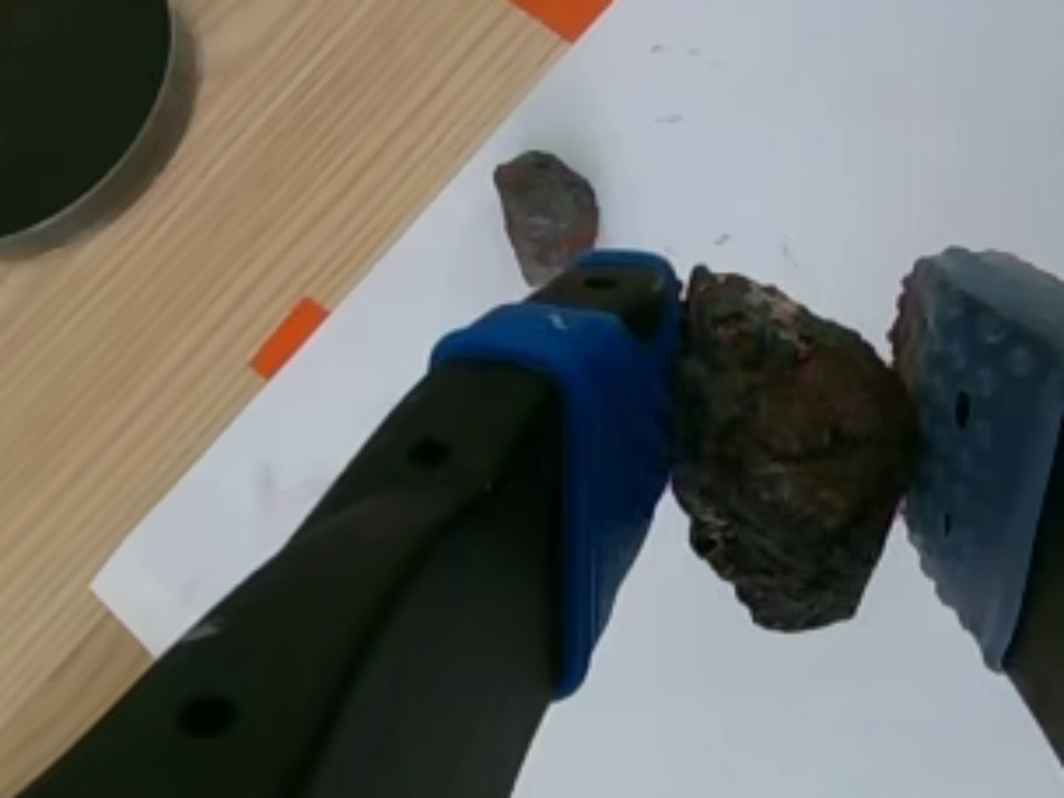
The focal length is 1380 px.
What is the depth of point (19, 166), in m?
0.332
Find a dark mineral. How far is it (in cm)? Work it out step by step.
Location: (789, 474)
Edges: (773, 628), (806, 308)
Size in the image = √((806 − 773)² + (628 − 308)²) = 322 px
Real size ≈ 3.5 cm
Distance from the camera = focal length × real size ÷ size in the image = 1380 × 3.5 ÷ 322 = 15.0 cm
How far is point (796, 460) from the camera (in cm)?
13.9
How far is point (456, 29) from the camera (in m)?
0.323
